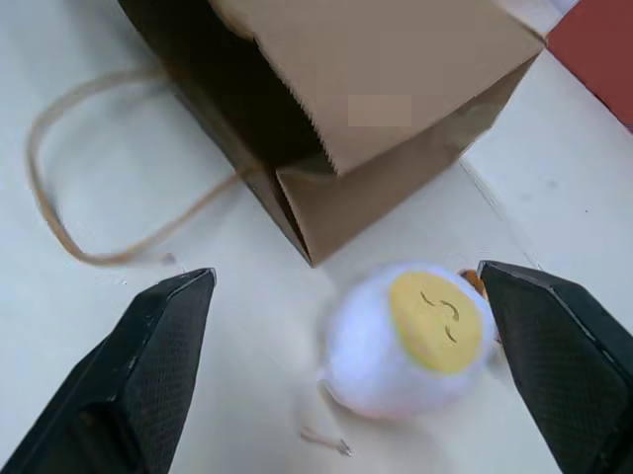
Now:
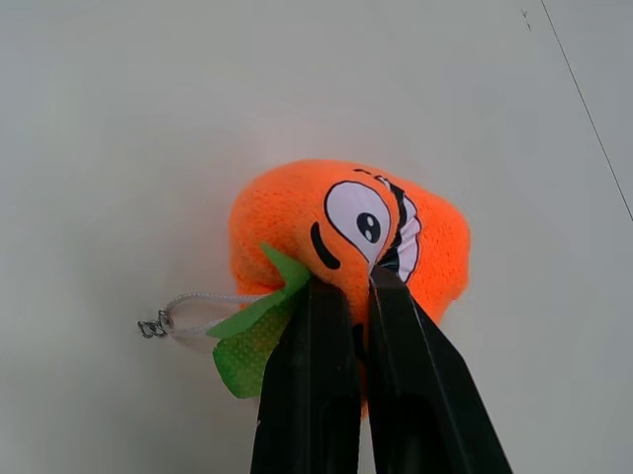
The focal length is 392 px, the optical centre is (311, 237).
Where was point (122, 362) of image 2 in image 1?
out of view
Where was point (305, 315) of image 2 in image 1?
on the gripper
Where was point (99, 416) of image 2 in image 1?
out of view
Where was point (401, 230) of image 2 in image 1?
out of view
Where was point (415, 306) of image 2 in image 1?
on the gripper
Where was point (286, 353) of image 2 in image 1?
on the gripper
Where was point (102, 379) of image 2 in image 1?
out of view
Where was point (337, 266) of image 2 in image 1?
out of view
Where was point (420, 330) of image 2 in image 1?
on the gripper
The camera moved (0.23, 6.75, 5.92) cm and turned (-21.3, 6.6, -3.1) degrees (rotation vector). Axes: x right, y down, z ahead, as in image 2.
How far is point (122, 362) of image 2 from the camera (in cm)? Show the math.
Match in image 1: out of view, so can't triangulate
Depth by eye ≈ 10.1 cm
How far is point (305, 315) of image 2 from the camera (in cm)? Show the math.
Match in image 1: it moves with the camera, so can't triangulate
Depth by eye ≈ 7.4 cm
